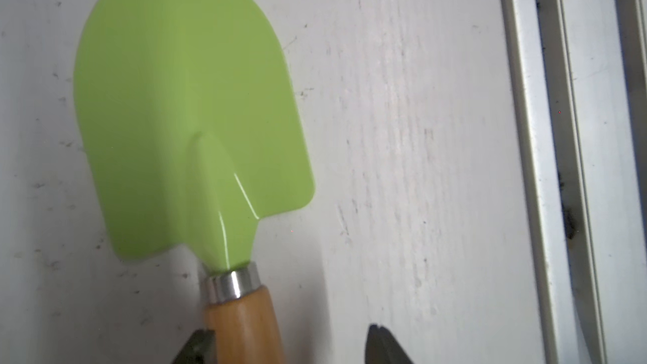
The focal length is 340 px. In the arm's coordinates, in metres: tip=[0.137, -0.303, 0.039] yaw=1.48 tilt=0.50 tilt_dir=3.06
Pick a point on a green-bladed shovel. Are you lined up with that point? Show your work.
Green-bladed shovel: pixel (191, 93)
Spot straight below the gripper: (291, 298)
Gap right in the image ≈ -0.035 m
Gap up in the image ≈ 0.070 m
Image right, in the arm's axes = (cos(yaw), sin(yaw)) = (cos(1.48), sin(1.48)) = (0.091, 0.996)
Image up, in the arm's axes = (-sin(yaw), cos(yaw)) = (-0.996, 0.091)
Move = gap right × image right + gap up × image up = -0.035 × (0.091, 0.996) + 0.070 × (-0.996, 0.091) = (-0.073, -0.028) m
New position = tip + move = (0.137, -0.303) + (-0.073, -0.028) = (0.064, -0.331) m
Distance to move = √((-0.073)² + (-0.028)²) = 0.078 m
Lined up (within 0.02 m)? 0.078 ≥ 0.02, so no
